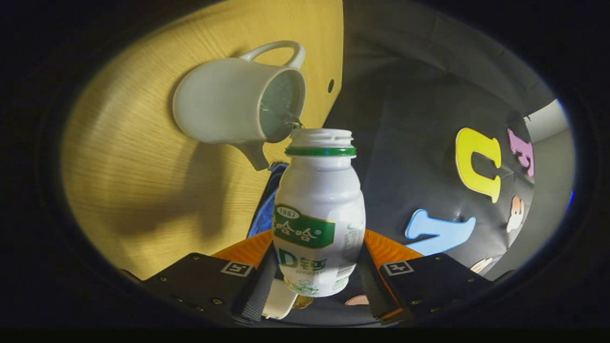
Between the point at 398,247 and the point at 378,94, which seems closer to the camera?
the point at 398,247

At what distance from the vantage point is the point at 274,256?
10.7 cm

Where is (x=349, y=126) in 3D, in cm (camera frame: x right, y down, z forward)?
(13.7, -16.1, 47.5)

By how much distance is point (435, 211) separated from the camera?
0.360 m

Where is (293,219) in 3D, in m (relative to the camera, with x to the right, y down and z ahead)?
(-0.006, 0.029, 0.086)

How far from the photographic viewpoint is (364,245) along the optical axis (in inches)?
4.13

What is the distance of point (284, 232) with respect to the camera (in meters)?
0.091

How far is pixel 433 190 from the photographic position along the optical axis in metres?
0.375

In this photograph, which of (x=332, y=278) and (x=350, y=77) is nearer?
(x=332, y=278)

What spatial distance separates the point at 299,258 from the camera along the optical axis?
0.090 meters

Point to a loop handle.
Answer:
[296,57]

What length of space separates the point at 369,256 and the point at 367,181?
0.355 meters

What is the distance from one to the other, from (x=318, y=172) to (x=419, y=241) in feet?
1.616

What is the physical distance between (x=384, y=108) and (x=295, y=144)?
1.755 feet

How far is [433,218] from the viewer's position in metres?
0.357

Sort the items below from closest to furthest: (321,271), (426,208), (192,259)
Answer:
(192,259) → (321,271) → (426,208)

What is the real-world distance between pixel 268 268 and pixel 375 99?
596 millimetres

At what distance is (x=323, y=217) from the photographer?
82 millimetres
